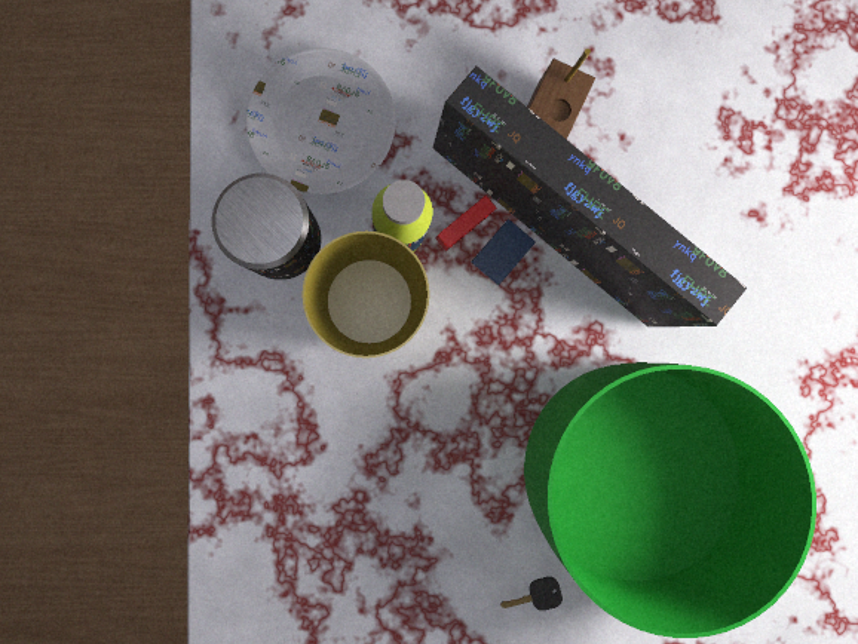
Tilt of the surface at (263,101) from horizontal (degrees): 21
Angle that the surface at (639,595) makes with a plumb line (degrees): 3
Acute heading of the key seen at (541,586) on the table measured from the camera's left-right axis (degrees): 14
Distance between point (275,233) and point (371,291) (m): 0.13
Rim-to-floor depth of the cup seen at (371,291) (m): 0.12
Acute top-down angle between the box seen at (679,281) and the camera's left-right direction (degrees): 40
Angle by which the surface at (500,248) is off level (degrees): 0
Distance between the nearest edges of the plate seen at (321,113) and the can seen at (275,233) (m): 0.01
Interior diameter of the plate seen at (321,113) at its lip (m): 0.13
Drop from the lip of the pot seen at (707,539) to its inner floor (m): 0.10
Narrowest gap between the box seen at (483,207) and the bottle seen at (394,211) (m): 0.01
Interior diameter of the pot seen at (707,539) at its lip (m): 0.19
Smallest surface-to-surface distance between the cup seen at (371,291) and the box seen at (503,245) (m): 0.06
